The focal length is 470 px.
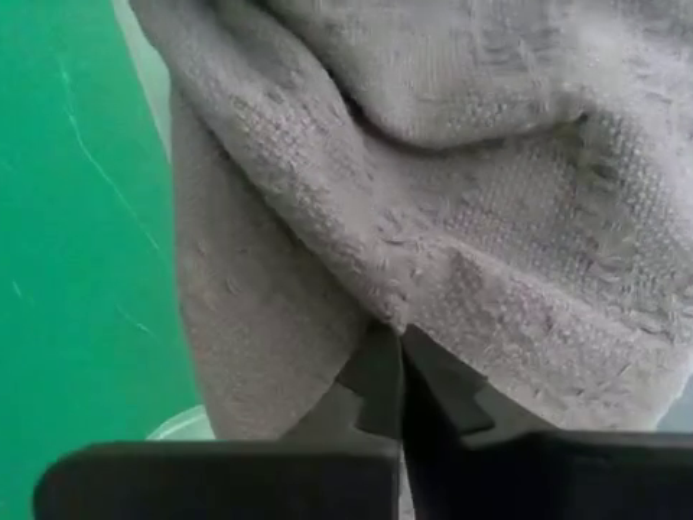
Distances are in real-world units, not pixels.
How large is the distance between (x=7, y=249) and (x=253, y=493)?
29.5 centimetres

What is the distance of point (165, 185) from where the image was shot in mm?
269

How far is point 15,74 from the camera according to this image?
25.3 cm

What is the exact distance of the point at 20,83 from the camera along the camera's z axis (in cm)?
25.4

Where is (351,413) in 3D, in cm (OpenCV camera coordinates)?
(0.1, 2.1, 6.5)

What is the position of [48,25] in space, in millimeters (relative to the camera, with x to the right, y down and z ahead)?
(-162, -127, 252)

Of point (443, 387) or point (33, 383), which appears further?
point (33, 383)

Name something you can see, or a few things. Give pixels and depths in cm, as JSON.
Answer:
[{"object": "grey towel", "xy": [490, 188], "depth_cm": 11.5}]

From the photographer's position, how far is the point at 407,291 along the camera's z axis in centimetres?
10.4

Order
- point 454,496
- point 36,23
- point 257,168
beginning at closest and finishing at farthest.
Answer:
point 454,496
point 257,168
point 36,23

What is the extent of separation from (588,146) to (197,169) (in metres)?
0.092

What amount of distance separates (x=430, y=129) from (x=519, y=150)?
25 mm

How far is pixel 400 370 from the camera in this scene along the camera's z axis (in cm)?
8.1

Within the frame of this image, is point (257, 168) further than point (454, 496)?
Yes

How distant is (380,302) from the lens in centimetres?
10.2

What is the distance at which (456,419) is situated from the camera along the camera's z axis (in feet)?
0.209

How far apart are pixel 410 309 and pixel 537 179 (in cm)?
4.6

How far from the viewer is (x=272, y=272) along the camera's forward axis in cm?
11.0
